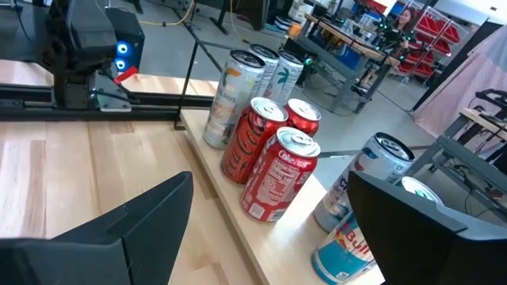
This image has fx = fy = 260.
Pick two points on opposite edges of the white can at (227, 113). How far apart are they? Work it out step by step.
Actual span ≈ 16.0 cm
Endpoints: (215, 146), (250, 53)
Apparent span = √((250 − 215)² + (146 − 53)²) = 99 px
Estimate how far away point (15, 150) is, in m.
0.348
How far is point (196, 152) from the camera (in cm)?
47.9
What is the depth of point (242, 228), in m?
0.331
